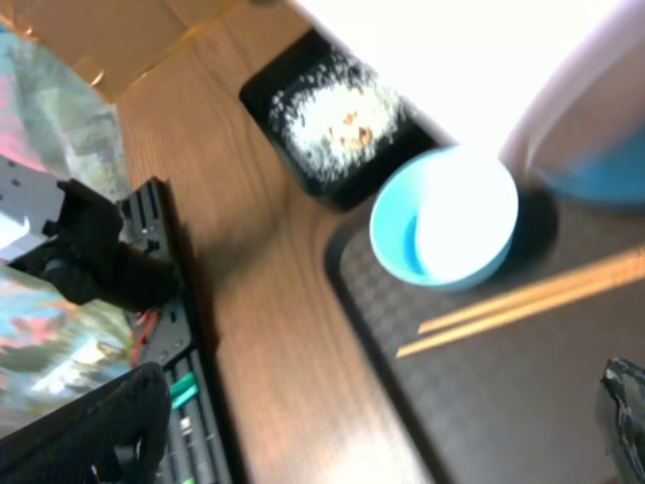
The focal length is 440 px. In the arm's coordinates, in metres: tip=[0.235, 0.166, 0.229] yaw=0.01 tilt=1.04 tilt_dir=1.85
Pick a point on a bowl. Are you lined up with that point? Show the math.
Bowl: at (445, 219)
Where the gripper would land if lowered straight down: (526, 472)
Gap right in the picture ≈ -0.036 m
Gap up in the picture ≈ 0.199 m
Picture right, in the arm's axes = (cos(yaw), sin(yaw)) = (cos(0.01), sin(0.01)) = (1.000, 0.010)
Picture up, in the arm's axes = (-sin(yaw), cos(yaw)) = (-0.010, 1.000)
Move = gap right × picture right + gap up × picture up = -0.036 × (1.000, 0.010) + 0.199 × (-0.010, 1.000) = (-0.038, 0.199) m
Target = tip + move = (0.235, 0.166) + (-0.038, 0.199) = (0.197, 0.365) m
Distance to move = √((-0.038)² + 0.199²) = 0.203 m
Lined up (within 0.02 m)? 0.203 ≥ 0.02, so no
